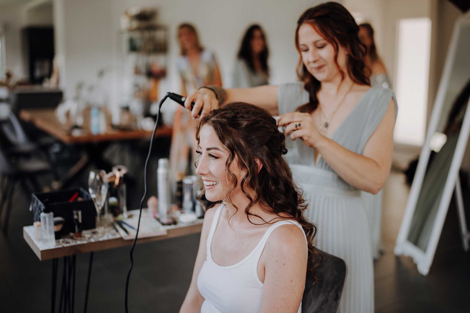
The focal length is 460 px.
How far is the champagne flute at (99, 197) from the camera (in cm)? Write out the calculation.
Edge pixels: (98, 169), (98, 225)
Real span ≈ 22.5 cm
Span in pixels = 225 − 169 = 56 px
Distance = focal length × real span / span in pixels = 460 × 22.5 / 56 = 184.8 cm
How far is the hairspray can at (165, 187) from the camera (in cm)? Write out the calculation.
Edge pixels: (161, 158), (166, 224)
Real span ≈ 28.0 cm
Span in pixels = √((166 − 161)² + (224 − 158)²) = 66 px
Distance = focal length × real span / span in pixels = 460 × 28.0 / 66 = 195.2 cm
